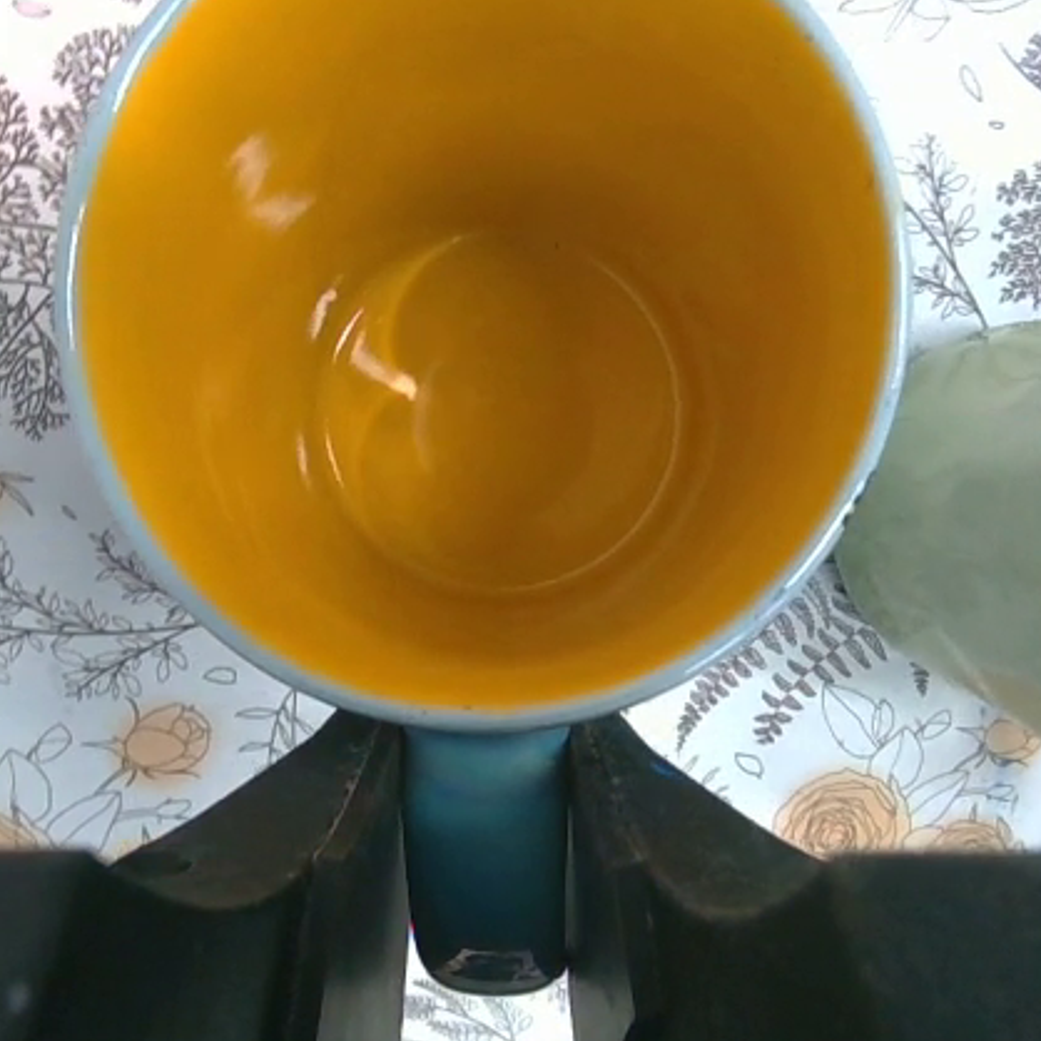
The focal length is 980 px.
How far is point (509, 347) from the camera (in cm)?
16.1
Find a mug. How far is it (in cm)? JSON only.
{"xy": [479, 285], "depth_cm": 15.9}
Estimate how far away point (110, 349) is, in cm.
10.0
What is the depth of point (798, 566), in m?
0.095
